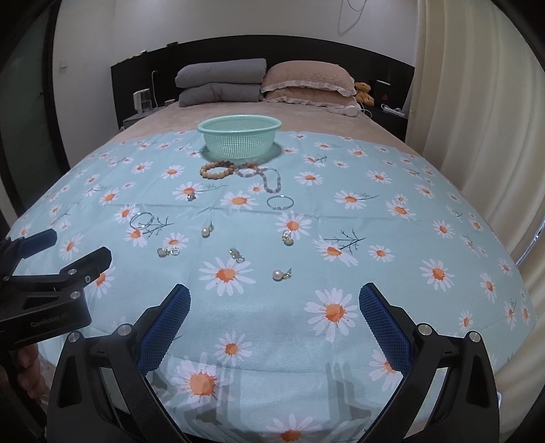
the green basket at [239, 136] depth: 0.405m
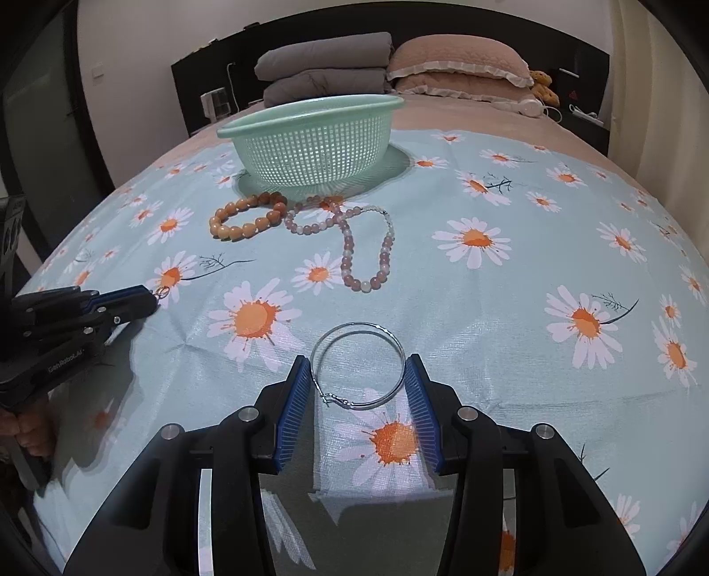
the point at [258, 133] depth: 0.187m
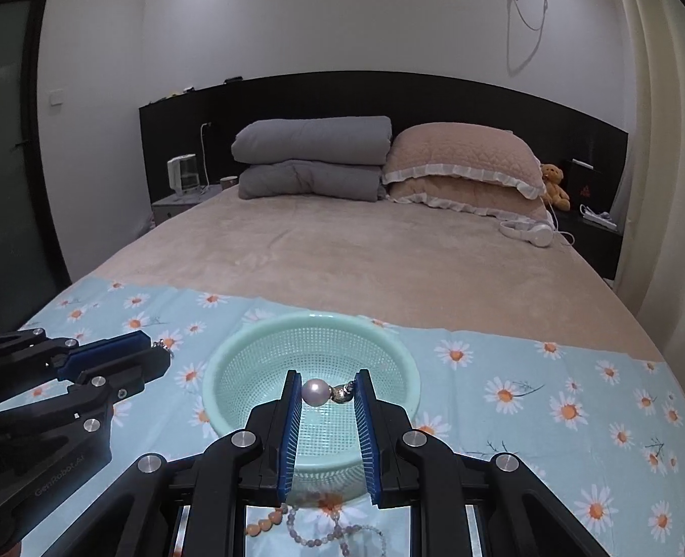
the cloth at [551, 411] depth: 0.317m
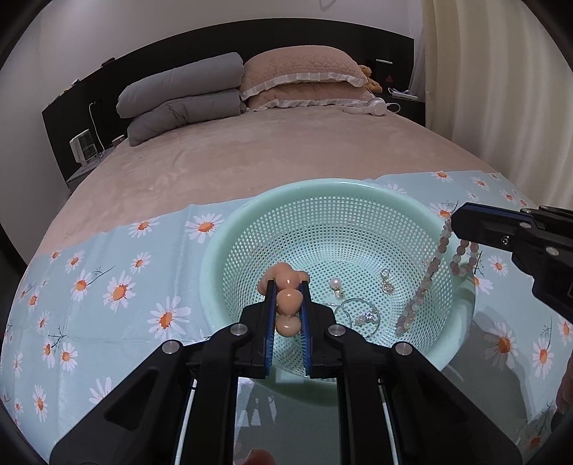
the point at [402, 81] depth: 1.216m
